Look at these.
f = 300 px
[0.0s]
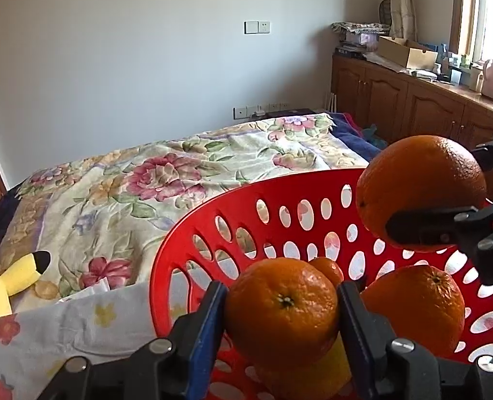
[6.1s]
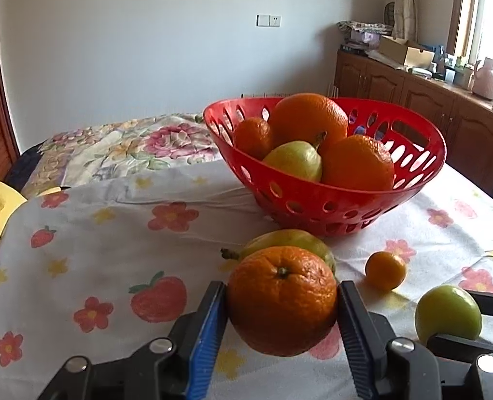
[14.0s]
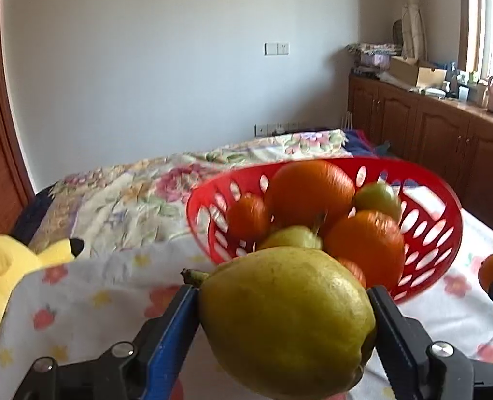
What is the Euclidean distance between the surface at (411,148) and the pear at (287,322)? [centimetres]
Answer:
182.0 cm
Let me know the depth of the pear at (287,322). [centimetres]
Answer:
8.2 cm
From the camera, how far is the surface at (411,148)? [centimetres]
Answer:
157.8 cm
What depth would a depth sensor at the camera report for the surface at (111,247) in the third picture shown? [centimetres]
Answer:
79.5 cm
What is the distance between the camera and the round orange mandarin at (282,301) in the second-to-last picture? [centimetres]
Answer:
9.7 cm
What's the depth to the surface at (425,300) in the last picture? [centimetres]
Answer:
25.1 cm
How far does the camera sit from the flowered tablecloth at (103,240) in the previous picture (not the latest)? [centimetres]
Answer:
27.9 cm
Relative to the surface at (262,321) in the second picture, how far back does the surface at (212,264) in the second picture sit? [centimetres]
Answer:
15.9 cm
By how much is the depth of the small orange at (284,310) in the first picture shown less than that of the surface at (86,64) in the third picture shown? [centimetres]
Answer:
150.7 cm
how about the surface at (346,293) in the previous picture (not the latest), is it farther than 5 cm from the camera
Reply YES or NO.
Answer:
YES
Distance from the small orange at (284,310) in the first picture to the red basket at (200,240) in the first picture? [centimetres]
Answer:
12.1 cm
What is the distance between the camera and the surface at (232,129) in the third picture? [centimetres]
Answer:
209.4 cm
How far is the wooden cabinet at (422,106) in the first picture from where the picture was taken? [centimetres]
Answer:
129.8 cm
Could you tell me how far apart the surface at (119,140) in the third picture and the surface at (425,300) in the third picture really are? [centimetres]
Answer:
205.4 cm
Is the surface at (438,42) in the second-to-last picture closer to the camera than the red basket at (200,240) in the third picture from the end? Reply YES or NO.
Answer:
NO
